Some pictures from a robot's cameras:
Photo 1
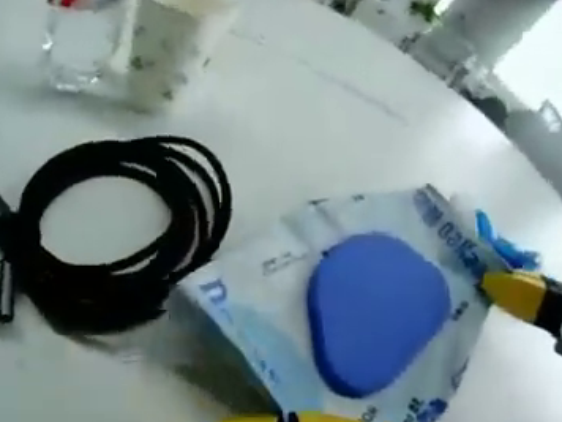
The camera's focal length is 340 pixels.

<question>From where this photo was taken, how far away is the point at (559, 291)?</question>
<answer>0.149 m, roughly.</answer>
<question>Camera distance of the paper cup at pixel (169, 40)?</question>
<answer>Maybe 0.170 m.</answer>
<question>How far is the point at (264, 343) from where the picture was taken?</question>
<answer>Close to 0.124 m.</answer>
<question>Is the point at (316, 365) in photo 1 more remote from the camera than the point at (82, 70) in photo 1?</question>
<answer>no</answer>
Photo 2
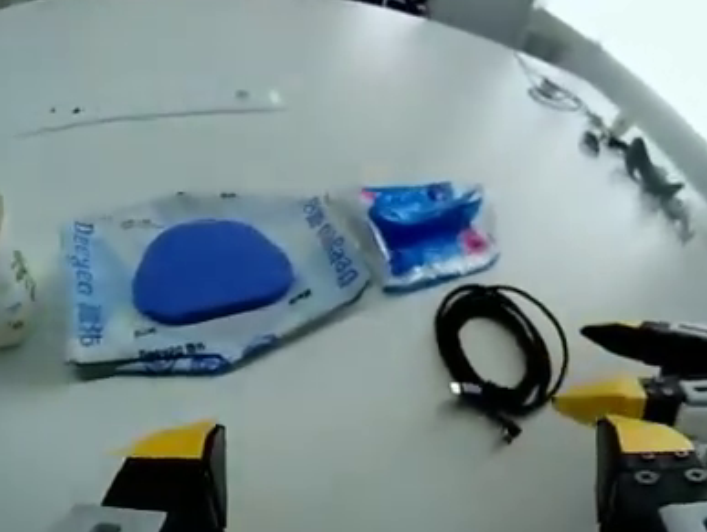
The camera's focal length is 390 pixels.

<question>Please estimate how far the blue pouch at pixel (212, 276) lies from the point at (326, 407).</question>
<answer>0.108 m or so.</answer>
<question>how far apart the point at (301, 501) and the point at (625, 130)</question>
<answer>Straight line: 1.315 m.</answer>
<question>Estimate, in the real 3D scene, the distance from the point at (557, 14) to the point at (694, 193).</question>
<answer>Best guess: 1.556 m.</answer>
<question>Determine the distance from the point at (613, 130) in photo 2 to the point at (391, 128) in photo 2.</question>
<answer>About 0.888 m.</answer>
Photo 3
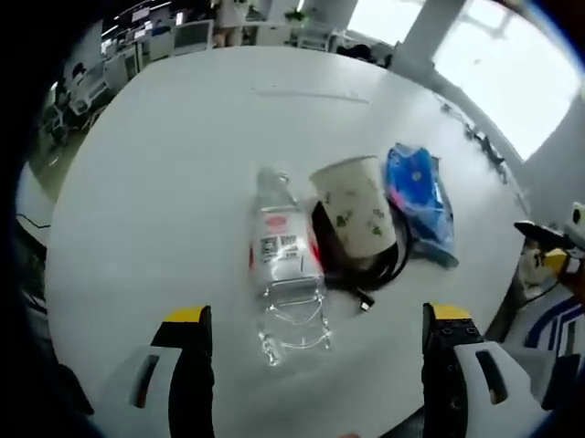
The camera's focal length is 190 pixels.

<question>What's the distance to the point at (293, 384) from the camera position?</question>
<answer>Maybe 0.128 m.</answer>
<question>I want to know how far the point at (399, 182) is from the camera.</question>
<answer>Roughly 0.242 m from the viewpoint.</answer>
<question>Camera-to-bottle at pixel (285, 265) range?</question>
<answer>0.128 m or so.</answer>
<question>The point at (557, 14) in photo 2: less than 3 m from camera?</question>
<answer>yes</answer>
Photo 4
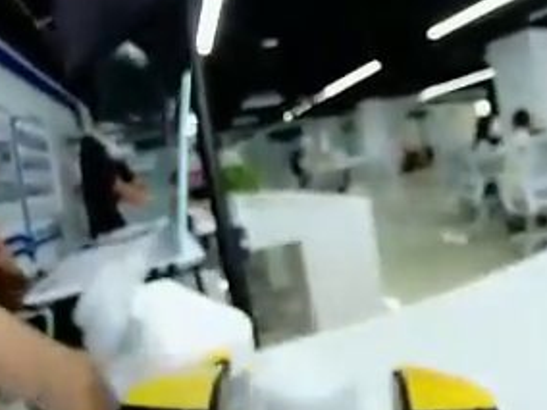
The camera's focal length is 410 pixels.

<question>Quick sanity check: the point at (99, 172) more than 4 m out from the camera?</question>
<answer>no</answer>
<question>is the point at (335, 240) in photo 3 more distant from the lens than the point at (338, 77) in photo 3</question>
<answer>no</answer>
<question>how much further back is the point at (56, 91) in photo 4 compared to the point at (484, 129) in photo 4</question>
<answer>The gap is 0.910 m.</answer>
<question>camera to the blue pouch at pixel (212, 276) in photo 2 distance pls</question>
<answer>About 0.240 m.</answer>
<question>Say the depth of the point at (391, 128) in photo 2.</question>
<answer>Looks like 0.451 m.</answer>
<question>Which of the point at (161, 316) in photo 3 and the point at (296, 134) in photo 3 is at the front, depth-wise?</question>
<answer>the point at (161, 316) in photo 3</answer>
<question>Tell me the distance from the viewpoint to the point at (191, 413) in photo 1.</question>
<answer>Somewhere near 0.111 m.</answer>
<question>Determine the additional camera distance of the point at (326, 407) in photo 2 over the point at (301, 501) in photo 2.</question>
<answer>0.041 m, approximately.</answer>
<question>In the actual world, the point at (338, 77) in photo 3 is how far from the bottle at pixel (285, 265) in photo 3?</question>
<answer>The distance is about 0.609 m.</answer>
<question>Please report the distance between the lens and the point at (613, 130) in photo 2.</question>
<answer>It's 0.917 m away.</answer>
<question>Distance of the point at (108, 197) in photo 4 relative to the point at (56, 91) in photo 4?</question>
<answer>Estimated: 2.911 m.</answer>
